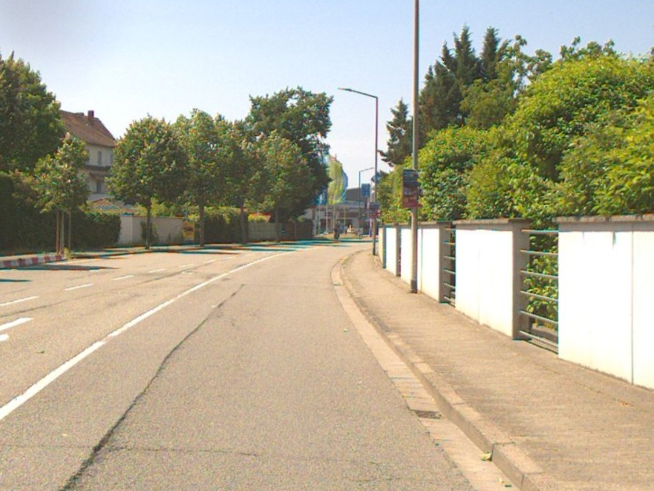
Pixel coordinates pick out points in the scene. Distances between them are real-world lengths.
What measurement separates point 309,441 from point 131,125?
59.9 m

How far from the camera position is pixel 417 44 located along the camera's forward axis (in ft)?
92.1

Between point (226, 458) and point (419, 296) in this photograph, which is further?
point (419, 296)

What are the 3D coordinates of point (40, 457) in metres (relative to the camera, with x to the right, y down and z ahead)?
(-1.92, 1.35, 7.93)

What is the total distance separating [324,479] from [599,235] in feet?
20.0

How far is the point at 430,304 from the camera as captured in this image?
77.2 feet

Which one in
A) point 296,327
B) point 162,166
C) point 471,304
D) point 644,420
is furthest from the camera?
point 162,166

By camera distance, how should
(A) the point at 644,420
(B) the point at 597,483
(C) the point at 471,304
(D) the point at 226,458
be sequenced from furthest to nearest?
(C) the point at 471,304
(A) the point at 644,420
(D) the point at 226,458
(B) the point at 597,483

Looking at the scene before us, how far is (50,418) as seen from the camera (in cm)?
953

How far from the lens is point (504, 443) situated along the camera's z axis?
879cm

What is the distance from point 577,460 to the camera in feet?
26.8

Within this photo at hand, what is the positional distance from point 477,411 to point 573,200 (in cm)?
409

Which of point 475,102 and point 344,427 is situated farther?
point 475,102

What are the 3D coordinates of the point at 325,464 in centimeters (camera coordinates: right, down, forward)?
(-1, 142, 819)

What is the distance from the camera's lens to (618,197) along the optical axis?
12.1 m

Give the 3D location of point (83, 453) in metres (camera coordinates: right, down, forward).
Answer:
(-1.68, 1.37, 8.22)

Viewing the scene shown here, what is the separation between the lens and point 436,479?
7.93 metres

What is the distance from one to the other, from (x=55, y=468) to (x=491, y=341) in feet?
30.1

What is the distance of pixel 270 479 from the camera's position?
7665 millimetres

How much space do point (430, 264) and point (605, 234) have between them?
13.4 m

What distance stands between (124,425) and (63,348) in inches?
231

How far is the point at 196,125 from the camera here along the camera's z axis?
78.1 m

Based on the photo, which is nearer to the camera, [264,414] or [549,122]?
[264,414]
